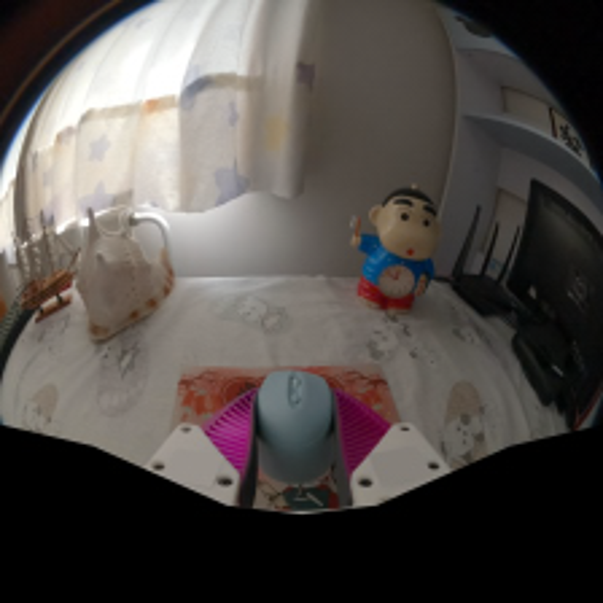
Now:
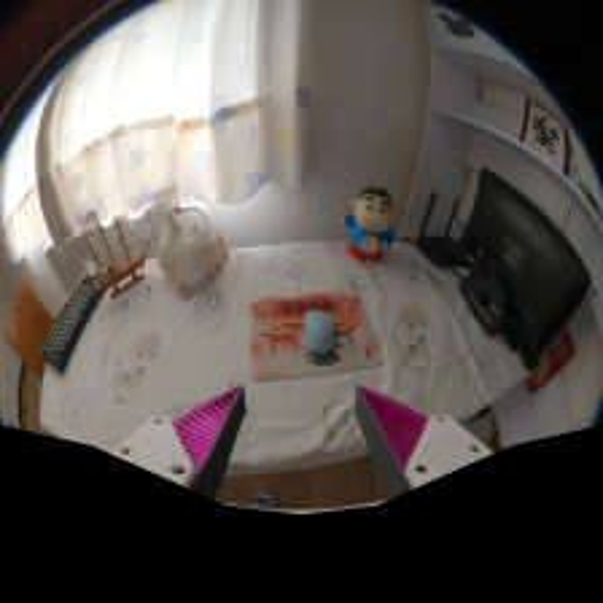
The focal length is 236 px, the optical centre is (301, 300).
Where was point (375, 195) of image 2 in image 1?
[413, 197]
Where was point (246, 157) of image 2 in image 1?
[217, 144]
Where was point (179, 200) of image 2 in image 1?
[134, 207]
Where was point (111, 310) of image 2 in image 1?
[31, 338]
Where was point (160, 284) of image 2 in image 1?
[79, 316]
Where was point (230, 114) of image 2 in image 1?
[204, 86]
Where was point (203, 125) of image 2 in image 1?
[172, 105]
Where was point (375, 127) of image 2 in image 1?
[397, 126]
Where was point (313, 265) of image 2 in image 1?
[304, 312]
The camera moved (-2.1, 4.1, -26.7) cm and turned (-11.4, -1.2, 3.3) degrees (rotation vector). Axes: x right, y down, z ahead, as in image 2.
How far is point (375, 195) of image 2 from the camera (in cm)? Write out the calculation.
Match in image 1: (413, 197)
Lens distortion: too large to triangulate
Depth by eye ≈ 53.0 cm
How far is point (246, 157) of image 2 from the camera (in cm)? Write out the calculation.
Match in image 1: (217, 144)
Lens distortion: too large to triangulate
Depth by eye ≈ 57.7 cm
